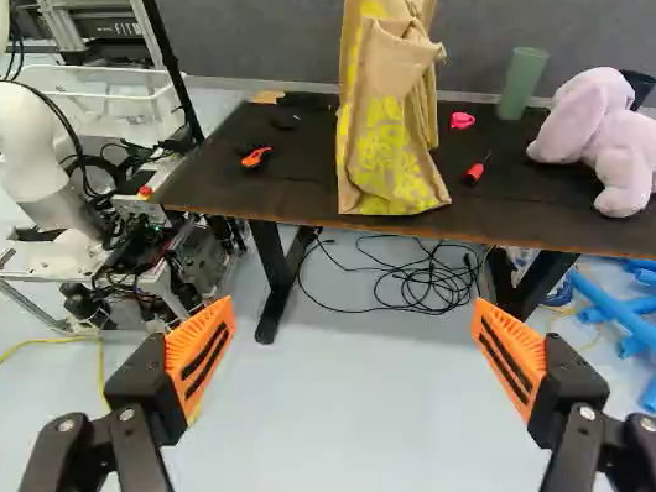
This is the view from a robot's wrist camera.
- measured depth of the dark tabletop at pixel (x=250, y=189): 63 centimeters
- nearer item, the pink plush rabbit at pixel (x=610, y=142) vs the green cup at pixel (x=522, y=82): the pink plush rabbit
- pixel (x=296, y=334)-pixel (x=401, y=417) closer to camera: pixel (x=401, y=417)
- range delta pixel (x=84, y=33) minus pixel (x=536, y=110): 204 centimeters
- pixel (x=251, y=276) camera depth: 126 centimeters
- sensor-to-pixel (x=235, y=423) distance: 90 centimeters
